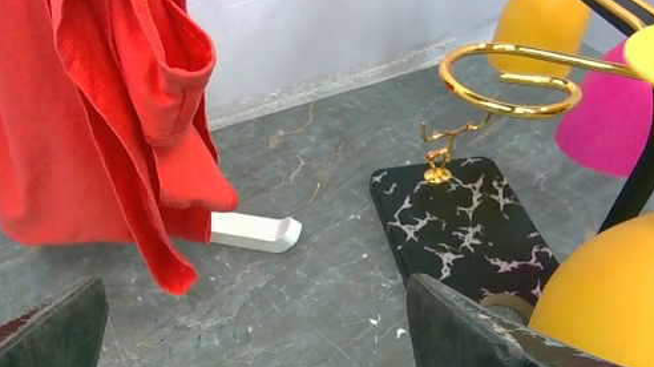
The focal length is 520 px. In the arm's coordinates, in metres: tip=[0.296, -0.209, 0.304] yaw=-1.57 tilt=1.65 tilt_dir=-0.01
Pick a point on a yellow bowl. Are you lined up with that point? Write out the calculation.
Yellow bowl: pixel (626, 301)
Going straight down, the gripper lands: below the image
Offset right in the image ≈ 0.134 m
Offset up in the image ≈ 0.018 m
Image right, in the arm's axes = (cos(yaw), sin(yaw)) = (cos(-1.57), sin(-1.57)) = (0.001, -1.000)
Image up, in the arm's axes = (-sin(yaw), cos(yaw)) = (1.000, 0.001)
Move = offset right × image right + offset up × image up = 0.134 × (0.001, -1.000) + 0.018 × (1.000, 0.001) = (0.018, -0.134) m
Goal = tip + move = (0.296, -0.209) + (0.018, -0.134) = (0.314, -0.343) m
Distance to move = √(0.018² + (-0.134)²) = 0.135 m
Lined up (within 0.02 m)? 0.135 ≥ 0.02, so no
